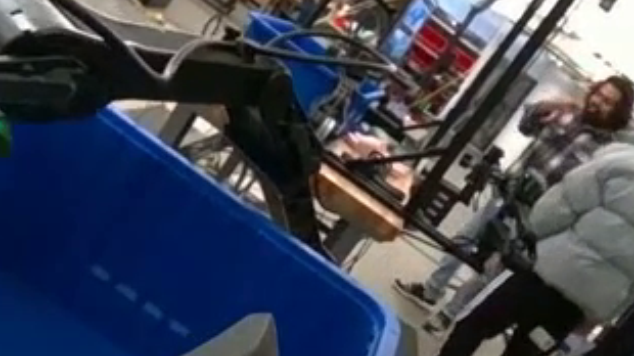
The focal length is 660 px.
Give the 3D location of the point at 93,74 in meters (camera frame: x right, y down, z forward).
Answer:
(-0.129, -0.059, 0.416)

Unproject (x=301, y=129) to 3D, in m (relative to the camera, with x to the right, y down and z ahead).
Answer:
(-0.011, -0.040, 0.580)

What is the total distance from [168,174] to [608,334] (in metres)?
0.577

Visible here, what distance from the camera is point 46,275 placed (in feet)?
2.387

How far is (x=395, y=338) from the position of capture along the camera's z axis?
2.041 ft

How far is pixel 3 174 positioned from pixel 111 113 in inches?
5.16

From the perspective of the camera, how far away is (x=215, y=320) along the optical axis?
0.696 meters

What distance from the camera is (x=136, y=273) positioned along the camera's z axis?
70.8 centimetres

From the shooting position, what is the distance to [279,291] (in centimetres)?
67.9

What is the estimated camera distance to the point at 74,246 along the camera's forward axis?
0.718 metres

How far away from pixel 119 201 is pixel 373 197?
1.405 meters

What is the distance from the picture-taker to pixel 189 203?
0.690 metres

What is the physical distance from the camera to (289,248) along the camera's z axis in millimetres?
673

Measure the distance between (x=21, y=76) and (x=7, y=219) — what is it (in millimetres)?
400

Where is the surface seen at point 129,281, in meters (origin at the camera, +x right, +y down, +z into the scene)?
(-0.190, 0.108, 0.710)

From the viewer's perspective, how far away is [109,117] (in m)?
0.701
